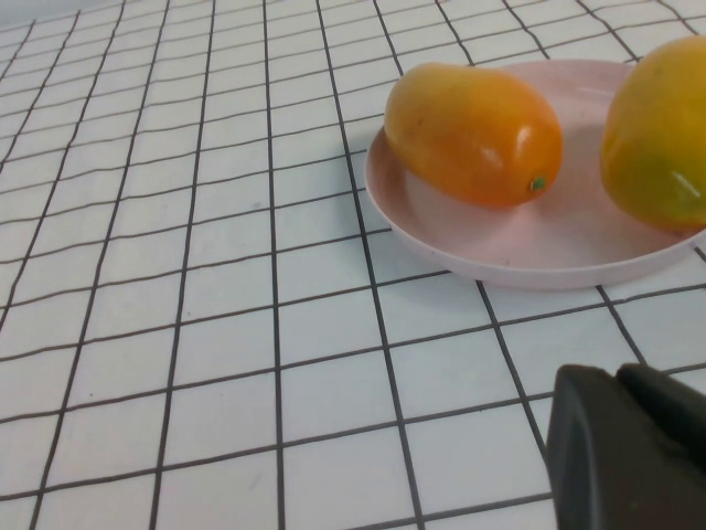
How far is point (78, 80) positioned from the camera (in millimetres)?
550

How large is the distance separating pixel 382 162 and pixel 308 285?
82mm

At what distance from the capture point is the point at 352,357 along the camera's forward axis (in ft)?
0.920

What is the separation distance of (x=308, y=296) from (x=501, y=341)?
9.2 centimetres

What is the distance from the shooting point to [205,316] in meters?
0.315

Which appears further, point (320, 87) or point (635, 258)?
point (320, 87)

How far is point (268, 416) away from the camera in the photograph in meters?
0.266

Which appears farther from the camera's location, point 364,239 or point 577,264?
point 364,239

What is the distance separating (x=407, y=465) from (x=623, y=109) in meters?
0.178

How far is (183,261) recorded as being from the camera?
34.9 cm

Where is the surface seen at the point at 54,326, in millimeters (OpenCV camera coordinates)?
(-145, 26, 330)

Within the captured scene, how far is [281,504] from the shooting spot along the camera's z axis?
0.237 meters

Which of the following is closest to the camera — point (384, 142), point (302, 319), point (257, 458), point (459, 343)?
point (257, 458)

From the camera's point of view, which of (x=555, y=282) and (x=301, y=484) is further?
(x=555, y=282)

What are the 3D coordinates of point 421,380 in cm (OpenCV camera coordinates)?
(2.9, 4.2, 26.5)

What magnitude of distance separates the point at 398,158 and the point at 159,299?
0.464 ft

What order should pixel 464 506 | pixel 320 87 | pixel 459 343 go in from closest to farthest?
pixel 464 506 < pixel 459 343 < pixel 320 87

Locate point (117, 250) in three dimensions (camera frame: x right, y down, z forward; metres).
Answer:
(-0.127, -0.013, 0.367)

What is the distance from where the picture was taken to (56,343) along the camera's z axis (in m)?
0.321

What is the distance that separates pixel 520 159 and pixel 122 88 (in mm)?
354

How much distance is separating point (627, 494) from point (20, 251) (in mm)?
382

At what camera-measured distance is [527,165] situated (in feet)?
0.943

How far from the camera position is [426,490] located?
23.1cm
